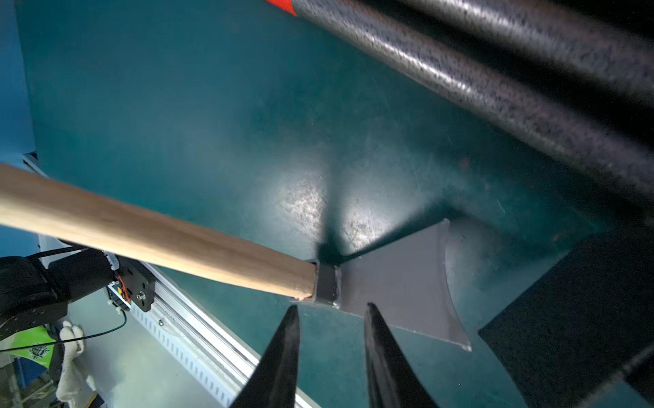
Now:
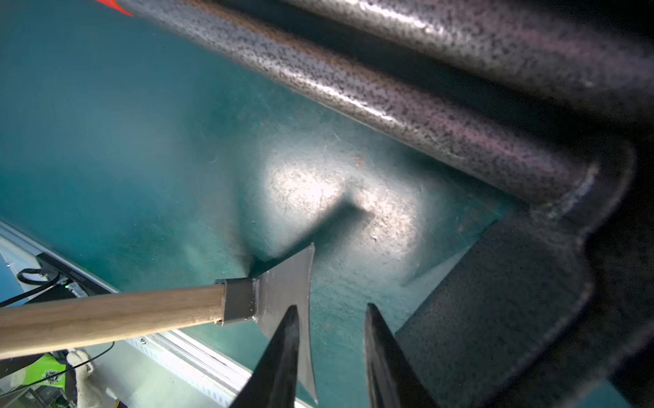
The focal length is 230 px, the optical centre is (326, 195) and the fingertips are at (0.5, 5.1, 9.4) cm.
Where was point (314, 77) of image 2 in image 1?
[468, 81]
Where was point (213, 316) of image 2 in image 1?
[307, 289]
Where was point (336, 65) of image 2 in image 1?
[491, 73]
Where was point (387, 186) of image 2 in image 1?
[488, 192]
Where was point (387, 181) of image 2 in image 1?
[489, 187]
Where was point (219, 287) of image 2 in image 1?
[310, 265]
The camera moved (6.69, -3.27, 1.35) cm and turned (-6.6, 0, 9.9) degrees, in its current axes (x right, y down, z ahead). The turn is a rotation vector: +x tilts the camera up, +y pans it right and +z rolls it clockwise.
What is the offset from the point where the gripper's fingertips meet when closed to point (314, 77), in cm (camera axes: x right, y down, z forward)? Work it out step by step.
Same point in image 1: (468, 81)
Lens distortion: small
Corrected for the turn = (468, 81) rotated by (6.6, 0, -9.9) degrees = (453, 21)
Disparity in x = 453 - 314 = 139 px
Pixels from centre = 453 - 326 = 127 px
Depth = (focal length · move right - pixels from centre · move ahead) / disparity = (230 · 6.69 - 127 · 1.35) / 139 = (1538.7 - 171.45) / 139 = 1367.25 / 139 = 9.8 cm
Right of the camera ≈ -0.5 cm
Down from the camera ≈ -4.7 cm
Offset = (right, down, depth) - fingertips = (-0.5, -4.7, 9.8) - (0.5, 5.1, 9.4) = (-1.0, -9.8, 0.4) cm
Is that point where the fingertips would close? no
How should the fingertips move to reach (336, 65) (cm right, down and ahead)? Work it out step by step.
Same point in image 1: (491, 73)
Lens distortion: small
Corrected for the turn = (491, 73) rotated by (6.6, 0, -9.9) degrees = (477, 7)
Disparity in x = 477 - 336 = 141 px
Pixels from centre = 477 - 326 = 151 px
Depth = (focal length · move right - pixels from centre · move ahead) / disparity = (230 · 6.69 - 151 · 1.35) / 141 = (1538.7 - 203.85) / 141 = 1334.85 / 141 = 9.5 cm
Right of the camera ≈ 0.4 cm
Down from the camera ≈ -5.0 cm
Offset = (right, down, depth) - fingertips = (0.4, -5.0, 9.5) - (0.5, 5.1, 9.4) = (-0.1, -10.1, 0.1) cm
Is that point where the fingertips would close? no
